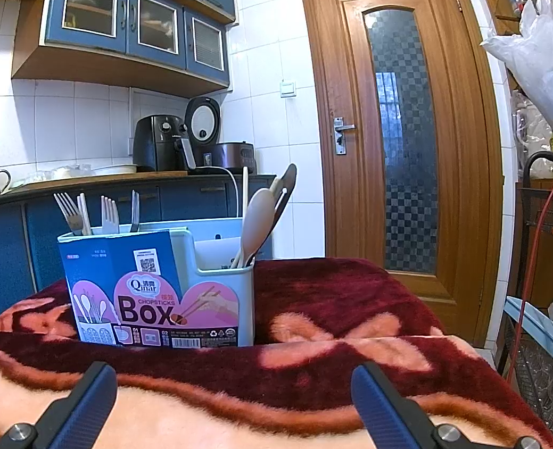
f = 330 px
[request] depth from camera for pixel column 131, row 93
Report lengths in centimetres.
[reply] It's roughly 146 centimetres from the lens.
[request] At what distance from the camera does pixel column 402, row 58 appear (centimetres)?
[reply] Maybe 132 centimetres.
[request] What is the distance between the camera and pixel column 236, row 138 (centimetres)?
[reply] The camera is 176 centimetres from pixel column 236, row 138.
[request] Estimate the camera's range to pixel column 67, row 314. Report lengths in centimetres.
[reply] 35 centimetres.
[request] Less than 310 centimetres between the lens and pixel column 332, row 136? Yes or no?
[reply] Yes
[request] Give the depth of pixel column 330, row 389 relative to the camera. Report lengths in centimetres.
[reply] About 21 centimetres from the camera.
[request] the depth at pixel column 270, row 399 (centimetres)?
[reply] Depth: 20 centimetres.
